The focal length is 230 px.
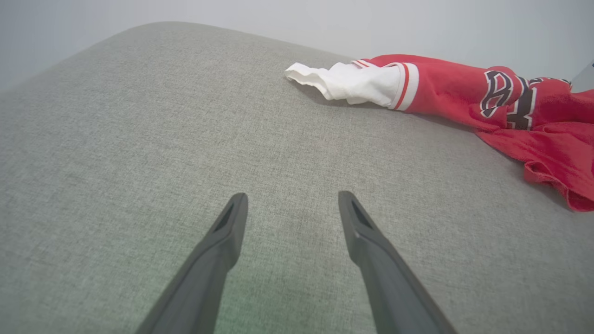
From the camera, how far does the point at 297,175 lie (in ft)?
0.584

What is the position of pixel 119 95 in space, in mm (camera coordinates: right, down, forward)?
(-172, -63, 217)

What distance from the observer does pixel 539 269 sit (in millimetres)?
156

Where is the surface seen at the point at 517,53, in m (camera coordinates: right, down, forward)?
(0.495, -0.238, 0.480)

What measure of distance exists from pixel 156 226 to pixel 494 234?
0.795ft

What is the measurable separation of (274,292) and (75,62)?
329 millimetres

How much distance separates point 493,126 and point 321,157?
200 mm

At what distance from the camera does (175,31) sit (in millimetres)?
338

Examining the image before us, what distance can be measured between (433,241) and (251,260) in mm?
126

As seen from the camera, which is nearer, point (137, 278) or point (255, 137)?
point (137, 278)

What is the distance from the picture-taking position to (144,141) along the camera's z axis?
0.599ft

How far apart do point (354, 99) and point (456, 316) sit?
192 millimetres

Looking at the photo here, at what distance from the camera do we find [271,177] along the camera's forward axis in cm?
17.4

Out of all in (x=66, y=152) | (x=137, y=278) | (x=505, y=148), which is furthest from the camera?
(x=505, y=148)

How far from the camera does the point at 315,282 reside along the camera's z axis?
0.136m

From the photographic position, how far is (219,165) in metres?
0.175

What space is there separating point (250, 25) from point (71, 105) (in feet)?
1.435

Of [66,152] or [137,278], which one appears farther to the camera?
[66,152]

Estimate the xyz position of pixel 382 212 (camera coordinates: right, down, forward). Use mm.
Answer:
(63, 39, 166)

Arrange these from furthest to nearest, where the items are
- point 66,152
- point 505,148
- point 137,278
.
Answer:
point 505,148
point 66,152
point 137,278

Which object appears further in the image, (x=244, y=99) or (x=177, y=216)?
(x=244, y=99)

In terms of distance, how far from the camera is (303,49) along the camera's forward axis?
1.097 ft

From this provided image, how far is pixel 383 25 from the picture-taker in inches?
19.41
